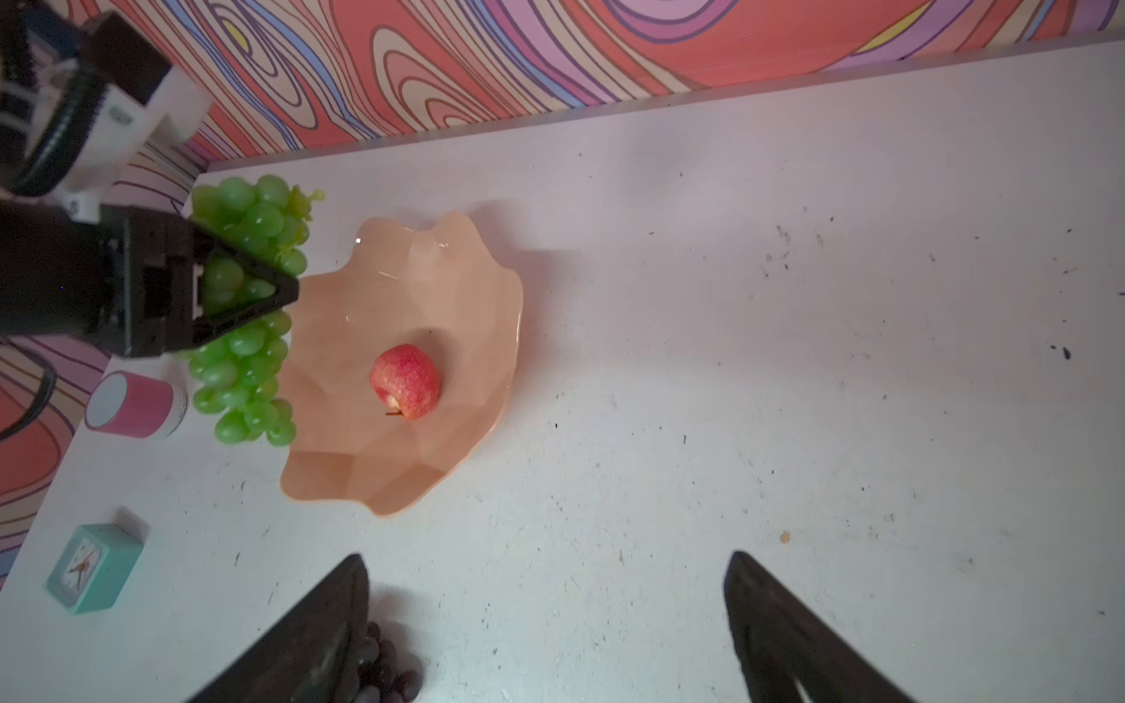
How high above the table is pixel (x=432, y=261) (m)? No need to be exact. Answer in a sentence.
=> It's 0.04 m up.
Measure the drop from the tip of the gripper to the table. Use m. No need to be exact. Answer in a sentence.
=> The drop is 0.22 m.
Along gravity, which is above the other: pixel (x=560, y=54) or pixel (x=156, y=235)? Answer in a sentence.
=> It's pixel (x=156, y=235).
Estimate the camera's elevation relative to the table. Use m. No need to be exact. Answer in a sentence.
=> The camera is at 0.32 m.
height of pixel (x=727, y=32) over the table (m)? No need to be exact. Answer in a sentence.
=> It's 0.03 m up.
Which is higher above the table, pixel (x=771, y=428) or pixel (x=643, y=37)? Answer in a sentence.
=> Pixel (x=643, y=37) is higher.
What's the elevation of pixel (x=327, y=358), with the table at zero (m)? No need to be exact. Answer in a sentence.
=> Its height is 0.03 m.
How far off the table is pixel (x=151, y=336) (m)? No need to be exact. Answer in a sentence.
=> Its height is 0.21 m.
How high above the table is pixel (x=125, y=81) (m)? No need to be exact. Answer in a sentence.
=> It's 0.25 m up.
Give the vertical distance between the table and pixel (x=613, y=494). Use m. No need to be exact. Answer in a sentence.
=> It's 0.00 m up.
